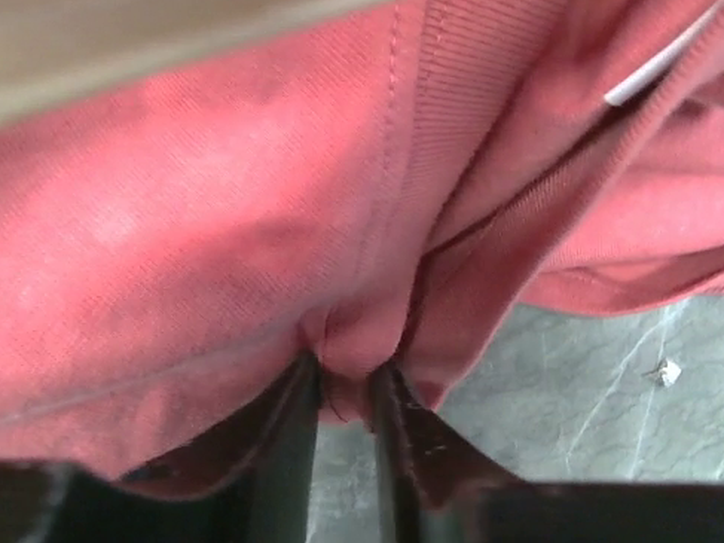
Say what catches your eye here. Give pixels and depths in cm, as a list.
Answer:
- t-shirt (165, 238): 9.0 cm

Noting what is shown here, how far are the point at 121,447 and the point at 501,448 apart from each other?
11.5 cm

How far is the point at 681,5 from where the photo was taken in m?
0.079

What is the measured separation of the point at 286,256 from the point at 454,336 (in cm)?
5.6

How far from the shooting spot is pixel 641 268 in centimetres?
17.7

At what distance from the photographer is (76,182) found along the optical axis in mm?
82

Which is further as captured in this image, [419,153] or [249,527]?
[419,153]

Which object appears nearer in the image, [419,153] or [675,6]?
[675,6]

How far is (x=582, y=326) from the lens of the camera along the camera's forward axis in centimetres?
18.8

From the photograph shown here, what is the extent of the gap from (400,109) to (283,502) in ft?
0.203

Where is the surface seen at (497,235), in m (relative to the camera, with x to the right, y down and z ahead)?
(0.029, -0.007, 0.124)

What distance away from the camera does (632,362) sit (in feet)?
0.628

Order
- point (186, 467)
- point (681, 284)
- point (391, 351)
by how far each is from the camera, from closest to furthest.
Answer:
point (186, 467)
point (391, 351)
point (681, 284)

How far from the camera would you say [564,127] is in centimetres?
9.7

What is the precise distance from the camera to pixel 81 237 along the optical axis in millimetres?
84

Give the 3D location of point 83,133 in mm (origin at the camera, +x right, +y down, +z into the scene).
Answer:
(-39, -19, 82)

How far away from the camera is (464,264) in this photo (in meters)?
0.135
